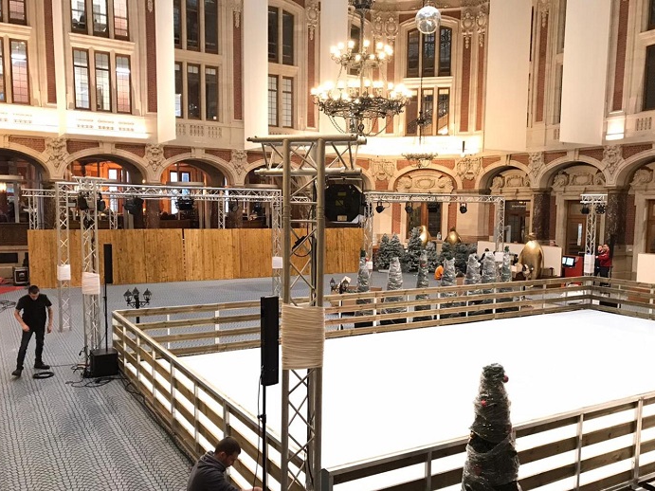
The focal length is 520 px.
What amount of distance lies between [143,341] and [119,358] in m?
1.34

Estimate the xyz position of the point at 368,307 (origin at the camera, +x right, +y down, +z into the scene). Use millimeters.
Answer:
(905, 1373, 11458)

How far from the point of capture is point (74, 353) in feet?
34.2

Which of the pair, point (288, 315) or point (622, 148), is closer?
point (288, 315)

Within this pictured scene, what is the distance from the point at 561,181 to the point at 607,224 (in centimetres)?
318

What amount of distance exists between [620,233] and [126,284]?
1989 cm

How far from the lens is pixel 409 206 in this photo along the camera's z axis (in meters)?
22.4

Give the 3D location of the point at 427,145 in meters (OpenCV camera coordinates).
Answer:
(5.24, -5.26, 27.16)

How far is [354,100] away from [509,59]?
1213 cm

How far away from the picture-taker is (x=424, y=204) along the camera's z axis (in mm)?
28765

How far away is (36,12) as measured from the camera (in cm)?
2011

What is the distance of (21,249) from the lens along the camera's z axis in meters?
20.8

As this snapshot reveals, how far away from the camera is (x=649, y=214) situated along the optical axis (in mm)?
20850

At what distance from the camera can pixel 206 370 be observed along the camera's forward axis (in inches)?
341

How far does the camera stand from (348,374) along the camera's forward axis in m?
8.58

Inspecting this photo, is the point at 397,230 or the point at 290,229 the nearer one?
the point at 290,229

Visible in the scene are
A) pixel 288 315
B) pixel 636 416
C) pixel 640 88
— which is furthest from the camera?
pixel 640 88

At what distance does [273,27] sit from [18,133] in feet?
40.3

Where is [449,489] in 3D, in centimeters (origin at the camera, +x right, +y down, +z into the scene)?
(110, 220, 465)

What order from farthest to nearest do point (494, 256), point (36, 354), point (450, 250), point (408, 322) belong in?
point (450, 250) > point (494, 256) > point (408, 322) > point (36, 354)

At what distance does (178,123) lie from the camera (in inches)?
894

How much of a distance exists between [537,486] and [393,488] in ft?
4.97
